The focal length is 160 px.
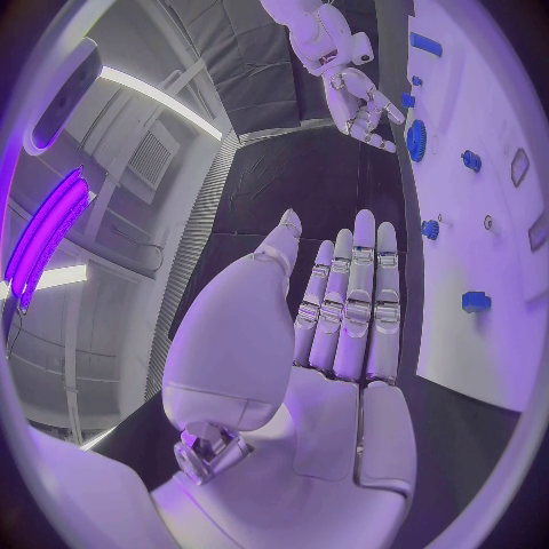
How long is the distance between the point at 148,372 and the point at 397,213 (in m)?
2.38

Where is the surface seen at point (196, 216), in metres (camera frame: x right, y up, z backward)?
(-0.836, 0.504, -1.431)

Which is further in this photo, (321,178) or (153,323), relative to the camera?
(153,323)

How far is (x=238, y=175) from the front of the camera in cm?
120.2

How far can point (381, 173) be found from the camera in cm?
67.1

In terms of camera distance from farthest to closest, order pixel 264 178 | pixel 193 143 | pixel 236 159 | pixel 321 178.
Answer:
pixel 193 143 > pixel 236 159 > pixel 264 178 > pixel 321 178

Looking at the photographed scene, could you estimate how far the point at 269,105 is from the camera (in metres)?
0.94

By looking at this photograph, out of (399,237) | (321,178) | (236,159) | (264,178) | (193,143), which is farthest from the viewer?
(193,143)

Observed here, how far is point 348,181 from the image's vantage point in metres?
0.75

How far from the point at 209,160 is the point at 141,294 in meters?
1.57

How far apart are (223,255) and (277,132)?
3.228 ft

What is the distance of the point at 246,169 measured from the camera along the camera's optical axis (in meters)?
1.17

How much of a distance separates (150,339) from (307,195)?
1886 mm

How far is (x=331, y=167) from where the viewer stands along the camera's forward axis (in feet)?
2.69

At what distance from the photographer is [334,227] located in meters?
0.74

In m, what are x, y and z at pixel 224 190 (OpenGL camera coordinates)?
(-0.461, 0.617, -1.243)

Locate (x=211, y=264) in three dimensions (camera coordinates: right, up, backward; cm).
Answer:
(-48.9, 7.5, -108.7)

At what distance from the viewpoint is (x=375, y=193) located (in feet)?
2.20

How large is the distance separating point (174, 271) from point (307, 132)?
5.237 ft

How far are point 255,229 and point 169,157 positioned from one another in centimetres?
199.6

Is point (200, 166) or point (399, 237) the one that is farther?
point (200, 166)

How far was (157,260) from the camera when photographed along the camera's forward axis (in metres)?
1.53

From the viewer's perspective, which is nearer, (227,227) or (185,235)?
(227,227)
